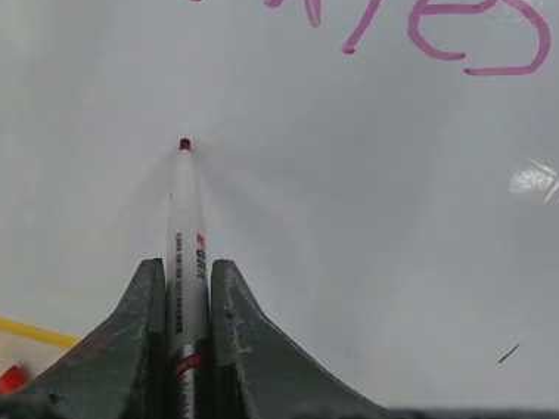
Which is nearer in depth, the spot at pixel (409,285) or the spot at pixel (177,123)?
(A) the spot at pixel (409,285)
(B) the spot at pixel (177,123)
(B) the spot at pixel (177,123)
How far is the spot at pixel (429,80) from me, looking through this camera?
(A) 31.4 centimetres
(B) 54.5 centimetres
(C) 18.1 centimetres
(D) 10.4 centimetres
(C) 18.1 centimetres
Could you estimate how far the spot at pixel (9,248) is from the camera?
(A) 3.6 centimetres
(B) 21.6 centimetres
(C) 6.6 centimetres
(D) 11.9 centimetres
(B) 21.6 centimetres
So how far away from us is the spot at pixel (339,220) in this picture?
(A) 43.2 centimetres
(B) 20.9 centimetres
(B) 20.9 centimetres
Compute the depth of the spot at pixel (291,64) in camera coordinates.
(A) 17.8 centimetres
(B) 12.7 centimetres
(A) 17.8 centimetres
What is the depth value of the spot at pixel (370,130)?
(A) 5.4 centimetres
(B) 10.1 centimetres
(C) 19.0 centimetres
(C) 19.0 centimetres
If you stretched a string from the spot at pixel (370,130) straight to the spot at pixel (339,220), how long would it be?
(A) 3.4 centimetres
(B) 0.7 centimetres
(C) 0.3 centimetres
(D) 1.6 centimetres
(A) 3.4 centimetres
